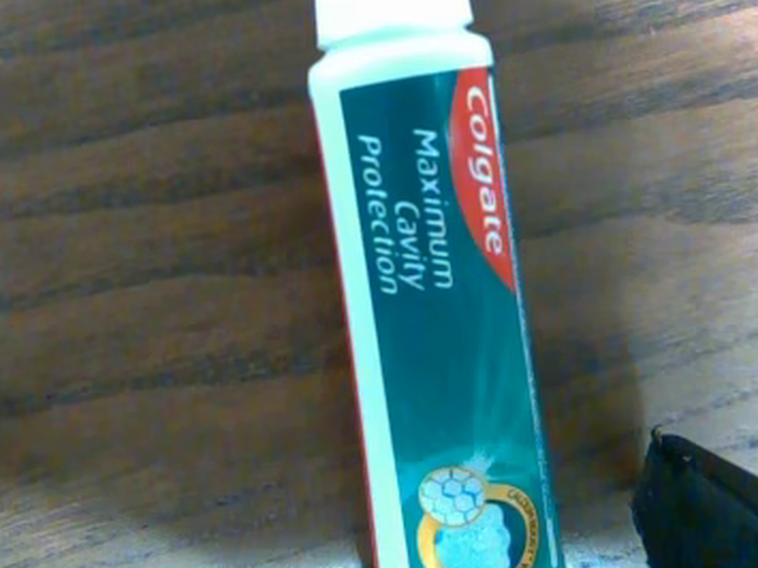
**how far up or down should you move the gripper, in its own frame, to line up on the teal Colgate toothpaste tube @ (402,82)? Answer in millimetres. A rough figure will do.**
up 54 millimeters

**Do you need to move left to be aligned with the teal Colgate toothpaste tube? True or false?**
false

**Estimate depth: the teal Colgate toothpaste tube. Answer in millimetres. A rough figure will do.**
73 millimeters

